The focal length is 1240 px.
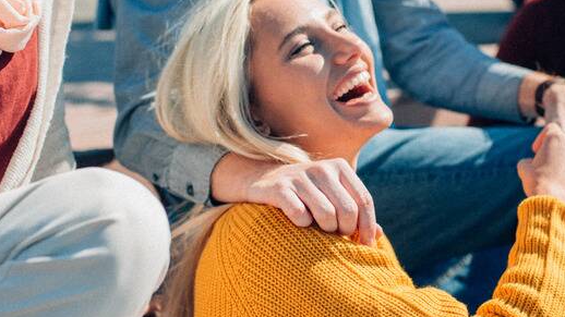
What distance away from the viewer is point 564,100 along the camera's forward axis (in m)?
2.46

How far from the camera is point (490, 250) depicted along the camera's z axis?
8.89 feet

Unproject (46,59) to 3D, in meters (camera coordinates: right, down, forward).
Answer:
(-0.37, -0.15, 1.94)

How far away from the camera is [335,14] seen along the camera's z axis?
1955 millimetres

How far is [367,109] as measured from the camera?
1884 mm

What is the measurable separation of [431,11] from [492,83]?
0.30m

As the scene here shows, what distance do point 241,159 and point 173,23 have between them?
0.57 meters

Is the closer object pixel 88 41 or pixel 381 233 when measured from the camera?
pixel 381 233

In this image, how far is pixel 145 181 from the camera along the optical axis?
275 centimetres

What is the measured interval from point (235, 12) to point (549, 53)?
1437 millimetres

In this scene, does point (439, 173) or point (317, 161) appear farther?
point (439, 173)

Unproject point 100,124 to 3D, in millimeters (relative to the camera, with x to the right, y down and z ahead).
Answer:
(-527, -98, 3634)

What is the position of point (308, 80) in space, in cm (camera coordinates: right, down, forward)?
(4, -12, 187)

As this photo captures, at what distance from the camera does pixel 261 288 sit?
5.26ft

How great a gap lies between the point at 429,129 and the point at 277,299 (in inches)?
46.6

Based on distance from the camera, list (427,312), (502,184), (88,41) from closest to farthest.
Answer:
(427,312) → (502,184) → (88,41)

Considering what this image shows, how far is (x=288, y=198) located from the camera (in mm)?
1656

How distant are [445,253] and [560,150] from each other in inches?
24.6

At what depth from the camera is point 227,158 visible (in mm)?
1983

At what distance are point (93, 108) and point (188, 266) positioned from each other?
2.20 metres

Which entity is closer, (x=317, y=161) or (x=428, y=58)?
(x=317, y=161)

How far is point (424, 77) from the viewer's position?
2899 mm

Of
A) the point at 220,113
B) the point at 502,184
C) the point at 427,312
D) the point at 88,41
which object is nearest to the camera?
the point at 427,312
